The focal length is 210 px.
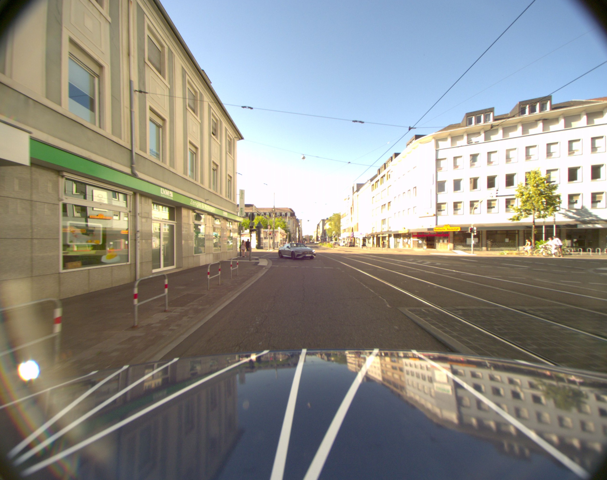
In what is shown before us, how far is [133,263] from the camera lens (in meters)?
7.70

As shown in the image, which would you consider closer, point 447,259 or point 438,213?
point 447,259

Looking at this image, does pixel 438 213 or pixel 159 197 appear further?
pixel 438 213

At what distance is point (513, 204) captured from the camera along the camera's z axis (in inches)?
1044

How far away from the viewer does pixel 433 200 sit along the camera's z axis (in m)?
30.0

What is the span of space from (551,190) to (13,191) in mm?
36006

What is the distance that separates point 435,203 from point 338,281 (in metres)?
28.2

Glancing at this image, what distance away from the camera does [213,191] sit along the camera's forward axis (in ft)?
50.7

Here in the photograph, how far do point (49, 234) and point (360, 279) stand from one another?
367 inches

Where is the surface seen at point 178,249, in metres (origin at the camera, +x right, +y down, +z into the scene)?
(-6.35, 0.33, 10.72)

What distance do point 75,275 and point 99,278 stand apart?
706mm

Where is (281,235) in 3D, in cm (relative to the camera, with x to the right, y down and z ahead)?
(-596, -175, 5440)

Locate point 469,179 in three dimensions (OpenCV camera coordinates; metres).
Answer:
(21.80, -8.25, 28.15)

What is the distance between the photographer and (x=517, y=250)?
86.6 ft

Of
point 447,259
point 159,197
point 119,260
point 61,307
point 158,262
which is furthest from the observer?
point 447,259

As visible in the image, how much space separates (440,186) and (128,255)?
123 ft

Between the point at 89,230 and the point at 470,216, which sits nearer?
the point at 89,230

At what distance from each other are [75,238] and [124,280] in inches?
71.8

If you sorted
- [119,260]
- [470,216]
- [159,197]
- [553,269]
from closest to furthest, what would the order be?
1. [119,260]
2. [159,197]
3. [553,269]
4. [470,216]

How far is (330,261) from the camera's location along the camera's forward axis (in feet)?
52.3

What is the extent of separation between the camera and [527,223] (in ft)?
84.9

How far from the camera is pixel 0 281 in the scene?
4.39 metres

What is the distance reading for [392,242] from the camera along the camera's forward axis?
4165 centimetres
